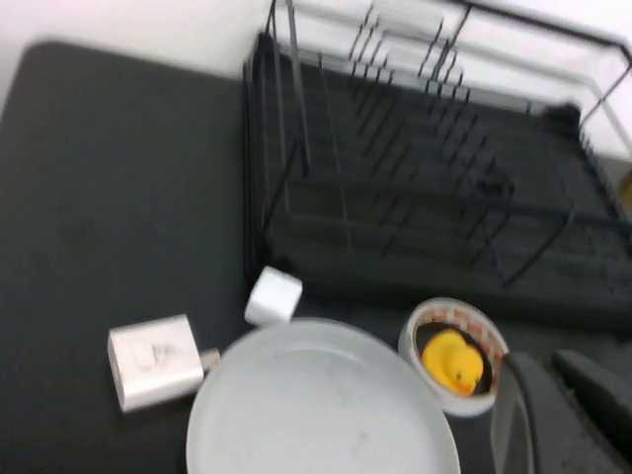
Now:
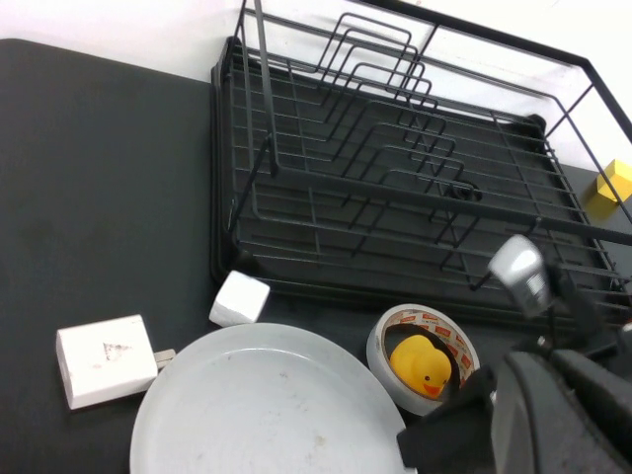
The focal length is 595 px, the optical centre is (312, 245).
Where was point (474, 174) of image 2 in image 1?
[507, 166]
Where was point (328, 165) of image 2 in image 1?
[359, 162]
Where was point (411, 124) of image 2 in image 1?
[442, 117]
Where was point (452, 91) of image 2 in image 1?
[485, 78]
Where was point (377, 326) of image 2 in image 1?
[408, 324]
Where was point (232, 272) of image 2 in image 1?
[266, 268]
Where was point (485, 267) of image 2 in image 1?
[517, 262]
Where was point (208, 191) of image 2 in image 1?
[242, 189]
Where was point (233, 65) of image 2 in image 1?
[264, 61]
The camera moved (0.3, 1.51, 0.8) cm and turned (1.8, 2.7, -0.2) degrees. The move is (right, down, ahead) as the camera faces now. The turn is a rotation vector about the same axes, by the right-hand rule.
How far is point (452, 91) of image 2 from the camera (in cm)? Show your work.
Match in image 1: (485, 78)
Lens distortion: small
With the camera's turn undone = (485, 78) rotated by (-1.8, -2.7, 0.2) degrees = (454, 100)
Shift in y = 100 - 91 = 9 px, too small to triangulate
Depth by eye ≈ 75.6 cm
